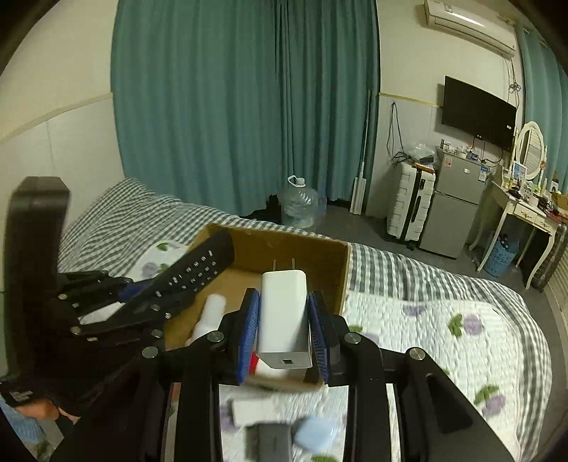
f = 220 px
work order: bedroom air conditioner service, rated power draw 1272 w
Determine whether the white adapter at <262, 406> is positioned at a distance of less than 100 millimetres from the camera. No.
Let me know the depth of the fridge at <458, 213>. Tell me briefly. Approximately 1249 millimetres.
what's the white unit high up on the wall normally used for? cooling the room
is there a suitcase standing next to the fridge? yes, a suitcase is standing right beside the fridge.
Please report the distance between the lens and the white charger at <284, 313>. Tell me briefly. Depth: 113 millimetres.
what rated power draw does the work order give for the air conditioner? 1272 w
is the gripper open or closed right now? closed on a white block
